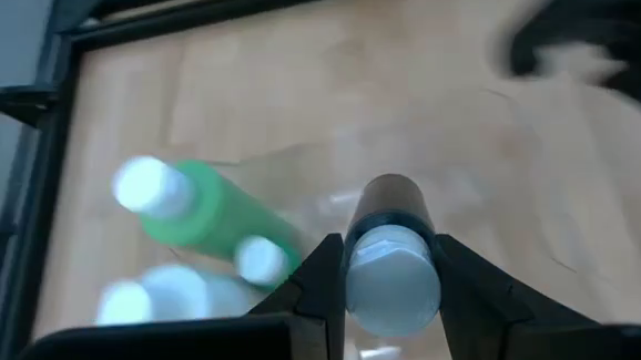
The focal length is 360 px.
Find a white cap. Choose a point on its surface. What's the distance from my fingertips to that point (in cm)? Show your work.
Where the fingertips would meet: at (391, 247), depth ≈ 11.0 cm
White cap: at (153, 191), depth ≈ 16.4 cm
Forward = object depth - fingertip depth = 16.4 - 11.0 = 5.4 cm
Right of the fingertips ≈ -10.4 cm
Down from the fingertips ≈ -1.6 cm
Total distance = √(forward² + right² + down²) = √(5.4² + (-10.4)² + (-1.6)²) = 11.8 cm
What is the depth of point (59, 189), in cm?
37.7
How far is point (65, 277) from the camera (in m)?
0.34
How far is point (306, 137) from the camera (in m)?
0.35
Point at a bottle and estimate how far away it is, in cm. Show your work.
Location: (179, 292)
Edges: (101, 298), (252, 287)
Apparent size = √((252 - 101)² + (298 - 287)²) = 151 px
Actual size ≈ 7.4 cm
Depth = focal length × actual size / apparent size = 360 × 7.4 / 151 = 17.6 cm
